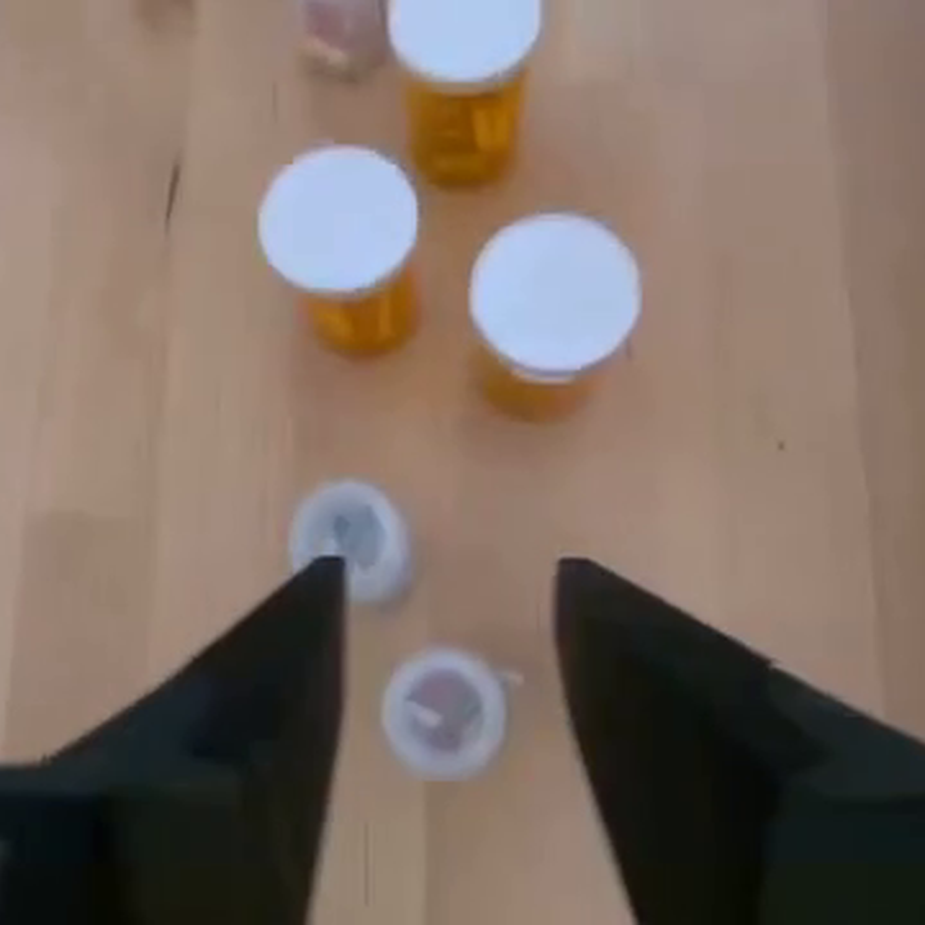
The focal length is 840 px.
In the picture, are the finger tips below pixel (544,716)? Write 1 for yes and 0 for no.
0
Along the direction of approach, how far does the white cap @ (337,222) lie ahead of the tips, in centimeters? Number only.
14.8
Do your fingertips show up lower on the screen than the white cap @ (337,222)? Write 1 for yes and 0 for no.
1
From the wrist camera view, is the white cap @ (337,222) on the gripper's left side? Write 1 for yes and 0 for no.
1
